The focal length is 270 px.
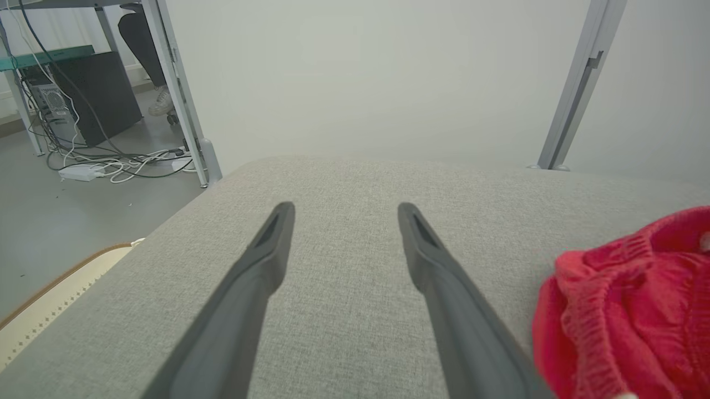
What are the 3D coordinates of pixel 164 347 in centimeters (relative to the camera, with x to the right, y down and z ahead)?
(-13.4, 10.9, 18.8)

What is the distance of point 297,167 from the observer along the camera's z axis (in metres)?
0.422

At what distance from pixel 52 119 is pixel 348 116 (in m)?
1.687

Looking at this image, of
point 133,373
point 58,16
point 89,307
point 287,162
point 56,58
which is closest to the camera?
point 133,373

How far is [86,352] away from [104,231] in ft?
3.106

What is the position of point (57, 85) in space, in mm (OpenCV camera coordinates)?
(-1404, -521, 1204)

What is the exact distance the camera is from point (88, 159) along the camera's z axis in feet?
4.309

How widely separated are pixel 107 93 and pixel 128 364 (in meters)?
1.821

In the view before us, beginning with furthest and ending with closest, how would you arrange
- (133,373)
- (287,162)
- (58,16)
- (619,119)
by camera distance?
(58,16), (619,119), (287,162), (133,373)

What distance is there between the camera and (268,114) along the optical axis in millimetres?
769

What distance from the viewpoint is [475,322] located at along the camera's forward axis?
6.1 cm

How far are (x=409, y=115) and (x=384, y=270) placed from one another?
1.726 ft

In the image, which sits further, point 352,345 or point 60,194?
point 60,194

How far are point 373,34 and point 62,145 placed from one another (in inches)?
71.08

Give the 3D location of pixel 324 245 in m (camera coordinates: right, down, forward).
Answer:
(-0.028, 0.049, 0.259)

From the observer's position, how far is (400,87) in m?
0.642

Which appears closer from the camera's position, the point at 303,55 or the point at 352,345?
the point at 352,345

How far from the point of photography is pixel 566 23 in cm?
50.7

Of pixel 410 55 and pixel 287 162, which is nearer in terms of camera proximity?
pixel 287 162

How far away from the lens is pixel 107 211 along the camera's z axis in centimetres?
98.0

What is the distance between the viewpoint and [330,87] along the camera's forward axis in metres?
0.685

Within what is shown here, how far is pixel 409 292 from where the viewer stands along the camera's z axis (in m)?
0.211

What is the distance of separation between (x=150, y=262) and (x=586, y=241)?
1.382 ft
